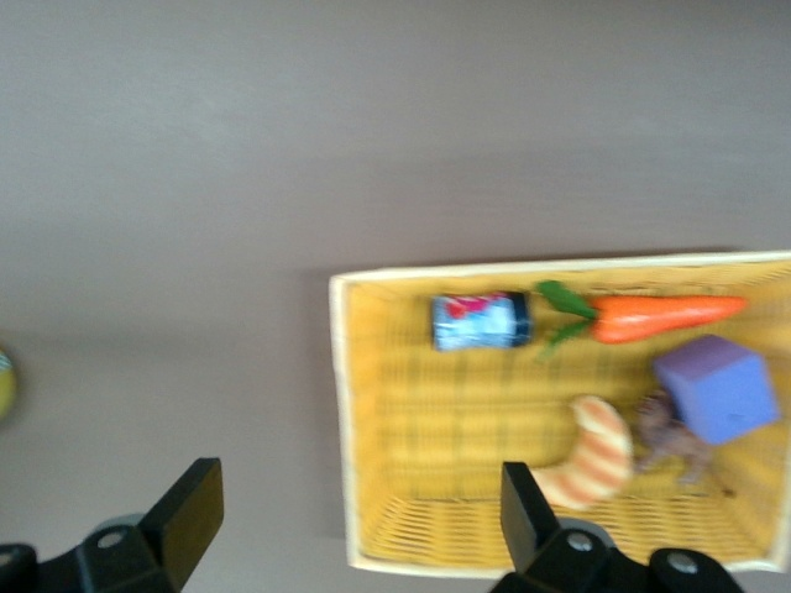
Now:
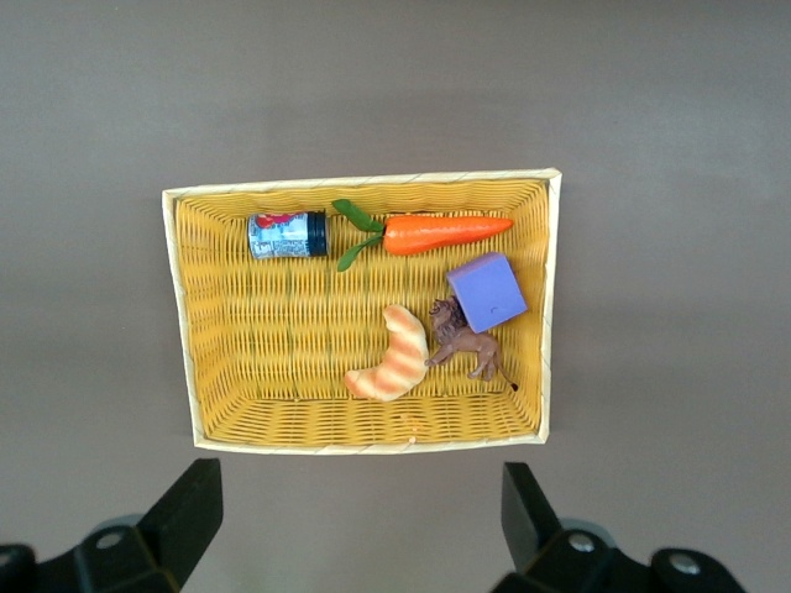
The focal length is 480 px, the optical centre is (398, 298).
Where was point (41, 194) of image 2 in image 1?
[164, 265]
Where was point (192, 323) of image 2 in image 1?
[355, 426]
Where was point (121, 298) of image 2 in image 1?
[256, 385]
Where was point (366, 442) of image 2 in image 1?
hidden
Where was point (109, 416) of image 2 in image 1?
[237, 516]
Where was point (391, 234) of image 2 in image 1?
[603, 320]
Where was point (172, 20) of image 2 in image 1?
[333, 51]
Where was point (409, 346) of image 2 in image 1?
[612, 450]
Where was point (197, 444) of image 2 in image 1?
[353, 563]
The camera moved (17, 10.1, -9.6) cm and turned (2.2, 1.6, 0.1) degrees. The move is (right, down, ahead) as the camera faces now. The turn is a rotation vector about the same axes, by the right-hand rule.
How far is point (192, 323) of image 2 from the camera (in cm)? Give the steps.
Same point in image 1: (355, 426)
Lens distortion: small
Corrected for the turn = (355, 426) rotated by (-2.2, -1.6, -0.1) degrees = (341, 446)
Shift in x = 341 - 192 = 149 px
Pixels from centre = 341 - 398 = -57 px
Depth = (focal length · move right - pixels from centre · move ahead) / shift = (480 · 17 - (-57) · (-9.6)) / 149 = (8160 - 547.2) / 149 = 7612.8 / 149 = 51.1 cm
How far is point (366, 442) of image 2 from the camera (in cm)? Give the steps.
Same point in image 1: hidden, so can't triangulate
Depth ≈ 52.2 cm
